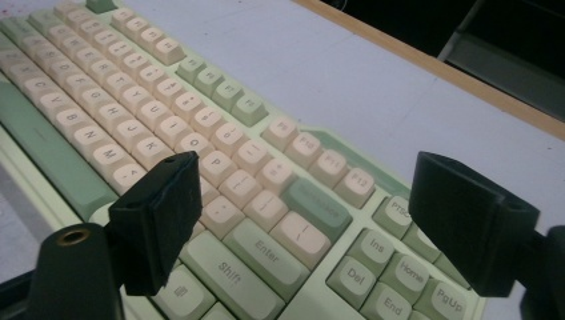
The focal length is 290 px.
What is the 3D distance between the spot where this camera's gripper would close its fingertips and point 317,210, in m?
0.044

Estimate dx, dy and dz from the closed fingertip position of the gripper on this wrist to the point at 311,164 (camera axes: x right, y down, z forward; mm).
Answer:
(9, -4, 60)

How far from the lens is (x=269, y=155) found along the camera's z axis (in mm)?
172

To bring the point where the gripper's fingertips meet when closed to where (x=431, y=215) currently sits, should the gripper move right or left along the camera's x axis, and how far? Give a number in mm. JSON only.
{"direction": "right", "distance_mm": 36}

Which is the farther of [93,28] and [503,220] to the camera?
[93,28]

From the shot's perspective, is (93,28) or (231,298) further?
(93,28)

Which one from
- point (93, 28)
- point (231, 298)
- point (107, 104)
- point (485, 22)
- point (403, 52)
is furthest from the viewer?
point (485, 22)

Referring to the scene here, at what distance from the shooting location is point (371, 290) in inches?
5.33

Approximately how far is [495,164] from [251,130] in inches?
8.90

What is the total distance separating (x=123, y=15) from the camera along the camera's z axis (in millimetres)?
233

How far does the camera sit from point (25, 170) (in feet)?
0.488

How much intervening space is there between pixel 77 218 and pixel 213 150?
2.92 inches

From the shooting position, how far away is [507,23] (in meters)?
1.244

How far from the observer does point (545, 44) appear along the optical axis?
1210 millimetres

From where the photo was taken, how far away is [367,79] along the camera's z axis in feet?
1.027

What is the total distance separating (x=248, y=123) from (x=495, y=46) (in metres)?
1.572

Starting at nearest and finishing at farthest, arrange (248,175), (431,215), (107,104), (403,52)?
(431,215) → (248,175) → (107,104) → (403,52)

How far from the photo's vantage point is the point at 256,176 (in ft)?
0.534

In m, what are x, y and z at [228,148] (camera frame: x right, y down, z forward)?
(-0.031, -0.007, 0.169)

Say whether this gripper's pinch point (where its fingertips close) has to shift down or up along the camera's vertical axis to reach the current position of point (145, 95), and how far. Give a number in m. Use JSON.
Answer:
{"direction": "up", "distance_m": 0.048}

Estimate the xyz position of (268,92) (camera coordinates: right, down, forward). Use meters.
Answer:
(-0.012, -0.062, 0.266)

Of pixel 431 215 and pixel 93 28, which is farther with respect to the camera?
pixel 93 28

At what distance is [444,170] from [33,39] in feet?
0.876

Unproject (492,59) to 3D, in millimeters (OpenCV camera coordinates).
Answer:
(976, -466, 1332)

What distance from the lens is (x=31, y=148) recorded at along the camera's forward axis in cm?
14.9

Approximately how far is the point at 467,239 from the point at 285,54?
28.1cm

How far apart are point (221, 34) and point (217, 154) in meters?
0.207
